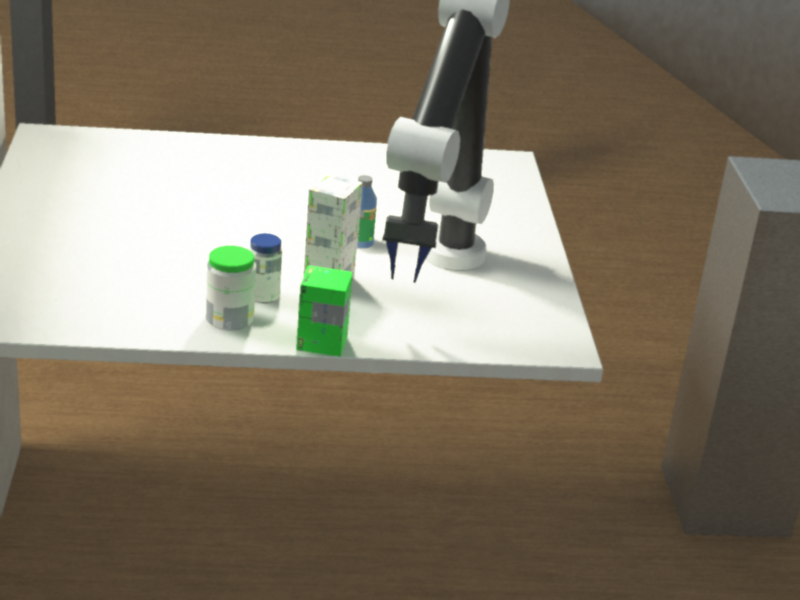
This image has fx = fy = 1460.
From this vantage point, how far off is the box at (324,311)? 249 centimetres
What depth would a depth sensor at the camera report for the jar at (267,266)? 262 centimetres
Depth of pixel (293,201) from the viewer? 303 centimetres
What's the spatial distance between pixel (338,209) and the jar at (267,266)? 16 centimetres
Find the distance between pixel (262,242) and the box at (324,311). 21 centimetres
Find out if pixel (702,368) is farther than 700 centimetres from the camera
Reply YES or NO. NO
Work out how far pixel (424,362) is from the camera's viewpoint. 254 centimetres
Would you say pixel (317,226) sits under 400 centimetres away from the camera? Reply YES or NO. YES
